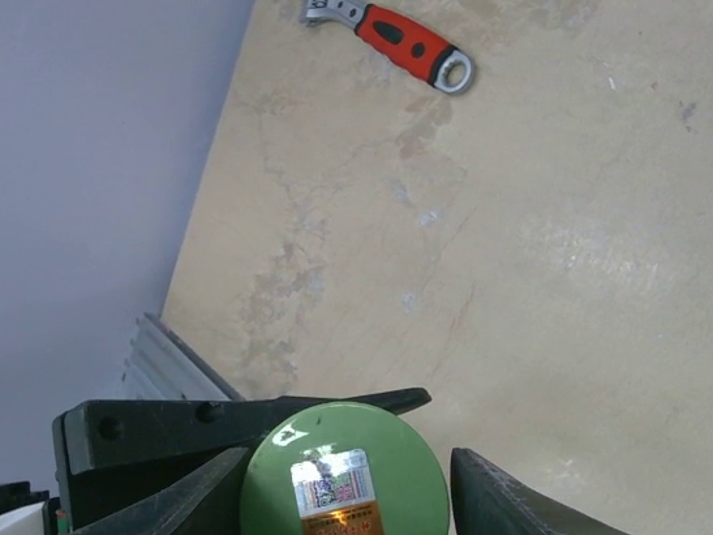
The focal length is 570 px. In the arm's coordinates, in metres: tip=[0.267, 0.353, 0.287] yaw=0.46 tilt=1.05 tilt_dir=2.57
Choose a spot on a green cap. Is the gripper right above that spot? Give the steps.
Green cap: pixel (344, 503)
Where the gripper would land: (347, 447)
Gap right in the image ~ 0.013 m
Gap up in the image ~ -0.010 m
Image right, in the arm's axes = (cos(yaw), sin(yaw)) = (cos(0.46), sin(0.46)) = (0.896, 0.444)
Image up, in the arm's axes = (-sin(yaw), cos(yaw)) = (-0.444, 0.896)
Move = gap right * image right + gap up * image up = 0.013 * (0.896, 0.444) + (-0.010) * (-0.444, 0.896) = (0.016, -0.003) m
New position = tip + move = (0.267, 0.353) + (0.016, -0.003) = (0.283, 0.350) m
Length of the move = sqrt(0.016**2 + (-0.003)**2) = 0.016 m
Lined up (within 0.02 m)? 0.016 < 0.02, so yes
